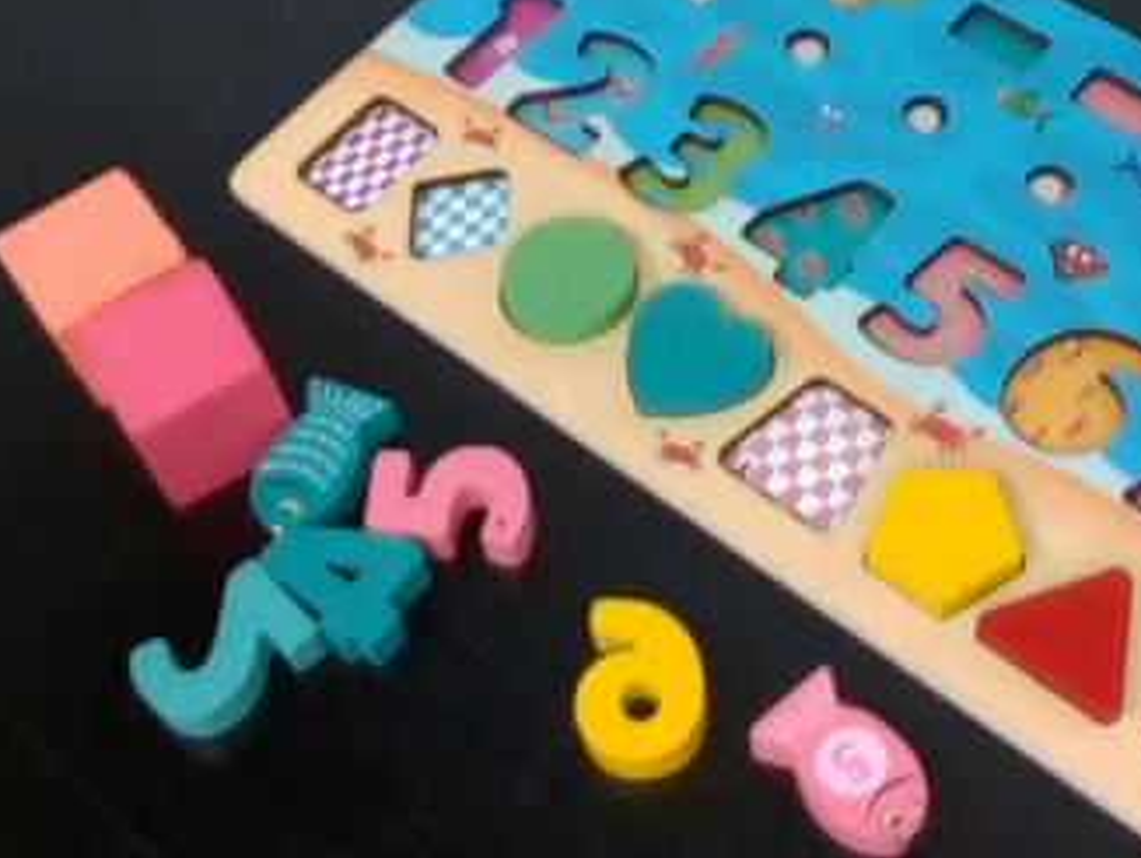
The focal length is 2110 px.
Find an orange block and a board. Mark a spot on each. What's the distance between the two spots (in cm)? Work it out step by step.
Orange block: at (99, 239), depth ≈ 50.2 cm
Board: at (1093, 320), depth ≈ 51.8 cm
Gap in the image plane ≈ 23.9 cm
Depth gap = 51.8 - 50.2 = 1.6 cm
Straight-line distance = √(gap in the image plane² + depth gap²) = √(23.9² + 1.6²) = 24.0 cm
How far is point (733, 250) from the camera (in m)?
0.537
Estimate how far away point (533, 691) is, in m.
0.477
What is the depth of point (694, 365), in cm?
51.6
